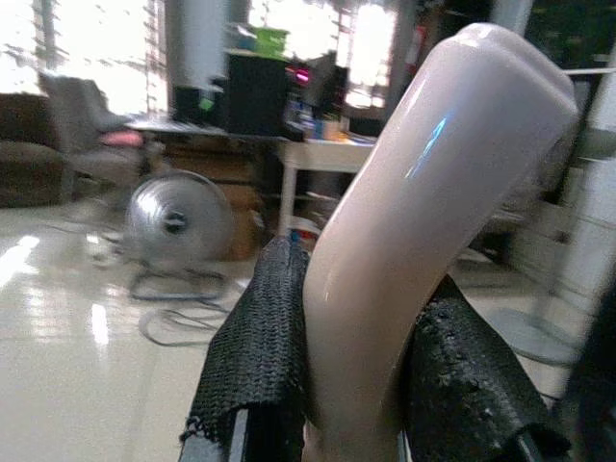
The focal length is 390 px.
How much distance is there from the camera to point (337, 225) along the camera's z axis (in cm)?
7.3

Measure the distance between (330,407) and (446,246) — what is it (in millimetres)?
36

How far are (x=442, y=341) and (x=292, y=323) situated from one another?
0.02 meters

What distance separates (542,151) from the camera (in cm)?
6.2

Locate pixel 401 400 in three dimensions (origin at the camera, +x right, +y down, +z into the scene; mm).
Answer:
(17, 31, 69)

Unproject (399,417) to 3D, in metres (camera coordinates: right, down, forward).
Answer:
(0.017, 0.035, 0.072)

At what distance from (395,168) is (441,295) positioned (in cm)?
2.4

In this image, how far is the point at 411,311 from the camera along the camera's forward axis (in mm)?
65

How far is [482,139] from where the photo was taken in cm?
6.2

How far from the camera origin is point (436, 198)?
0.211 ft

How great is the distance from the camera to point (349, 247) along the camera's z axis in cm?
6.8

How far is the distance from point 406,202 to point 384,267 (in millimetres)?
11

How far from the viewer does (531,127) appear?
0.197ft

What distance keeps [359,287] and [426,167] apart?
0.02 meters

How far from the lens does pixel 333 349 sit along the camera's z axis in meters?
0.07

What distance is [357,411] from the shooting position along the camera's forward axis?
0.229ft

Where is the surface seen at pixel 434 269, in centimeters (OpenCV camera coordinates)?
(2.2, 0.7, 6.7)
